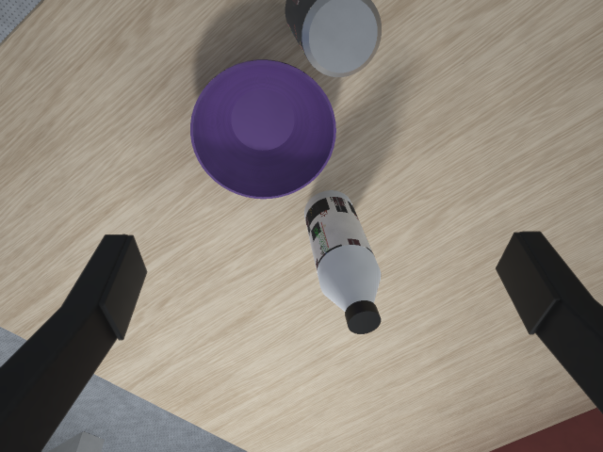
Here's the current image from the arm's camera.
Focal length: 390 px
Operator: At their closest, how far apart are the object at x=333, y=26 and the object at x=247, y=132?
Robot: approx. 18 millimetres
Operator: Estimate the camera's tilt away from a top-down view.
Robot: approx. 36°
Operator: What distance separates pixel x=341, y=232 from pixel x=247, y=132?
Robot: approx. 146 millimetres
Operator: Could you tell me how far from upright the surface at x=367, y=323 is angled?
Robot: approx. 90°
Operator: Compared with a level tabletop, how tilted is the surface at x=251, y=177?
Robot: approx. 50°
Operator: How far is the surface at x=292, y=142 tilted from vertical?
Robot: approx. 58°
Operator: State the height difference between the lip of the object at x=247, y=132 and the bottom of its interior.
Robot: approx. 43 millimetres
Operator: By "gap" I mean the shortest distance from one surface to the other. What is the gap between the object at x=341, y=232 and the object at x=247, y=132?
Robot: approx. 42 millimetres
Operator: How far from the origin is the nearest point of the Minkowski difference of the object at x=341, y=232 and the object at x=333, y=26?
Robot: approx. 167 millimetres
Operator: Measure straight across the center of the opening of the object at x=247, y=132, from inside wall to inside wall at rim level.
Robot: approx. 135 millimetres
